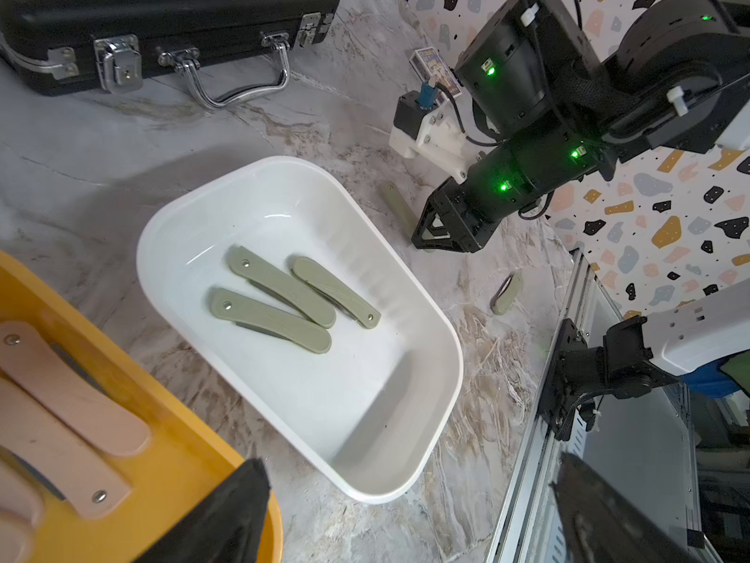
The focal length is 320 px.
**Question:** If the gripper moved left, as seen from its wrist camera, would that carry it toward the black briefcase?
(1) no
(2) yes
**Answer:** (2) yes

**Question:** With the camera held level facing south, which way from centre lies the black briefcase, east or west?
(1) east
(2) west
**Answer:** (1) east

